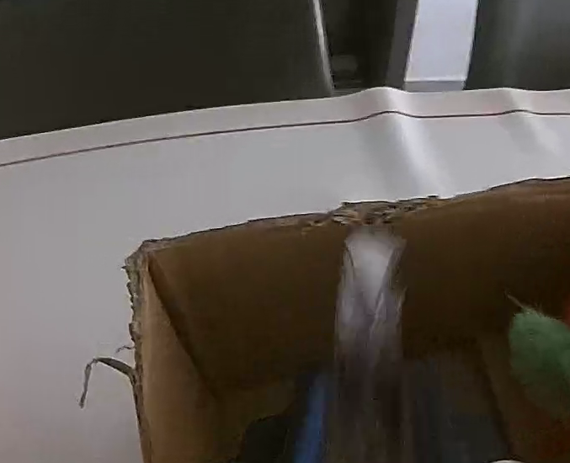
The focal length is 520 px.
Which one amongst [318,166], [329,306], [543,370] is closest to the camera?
[543,370]

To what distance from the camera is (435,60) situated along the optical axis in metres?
1.412

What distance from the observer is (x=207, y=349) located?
0.780 feet

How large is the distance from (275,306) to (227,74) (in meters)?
0.283

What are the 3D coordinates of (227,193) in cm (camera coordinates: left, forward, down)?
(4.4, 39.3, -2.9)

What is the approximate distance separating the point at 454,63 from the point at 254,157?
1217 millimetres

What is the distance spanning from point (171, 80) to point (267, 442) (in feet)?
1.311

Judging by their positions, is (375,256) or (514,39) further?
(514,39)

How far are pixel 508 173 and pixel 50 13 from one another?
1.366 feet

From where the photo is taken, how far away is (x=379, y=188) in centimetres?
39.0

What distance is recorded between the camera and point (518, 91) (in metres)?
0.454

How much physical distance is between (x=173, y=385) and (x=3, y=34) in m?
0.380

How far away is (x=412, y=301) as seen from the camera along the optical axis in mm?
235

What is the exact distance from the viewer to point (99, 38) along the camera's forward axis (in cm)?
41.0

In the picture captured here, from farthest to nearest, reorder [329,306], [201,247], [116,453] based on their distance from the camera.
[116,453]
[329,306]
[201,247]

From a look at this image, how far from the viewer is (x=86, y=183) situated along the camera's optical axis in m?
0.405

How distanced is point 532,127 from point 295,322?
32.4 cm

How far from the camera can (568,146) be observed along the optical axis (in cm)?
41.3

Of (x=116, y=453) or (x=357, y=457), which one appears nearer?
(x=357, y=457)

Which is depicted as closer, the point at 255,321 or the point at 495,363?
the point at 255,321

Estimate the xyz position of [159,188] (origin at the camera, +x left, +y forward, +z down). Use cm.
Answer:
(9.9, 39.8, -3.3)

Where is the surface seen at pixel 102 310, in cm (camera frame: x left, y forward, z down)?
(12.6, 33.6, 5.2)

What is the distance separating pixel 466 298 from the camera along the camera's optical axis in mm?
241
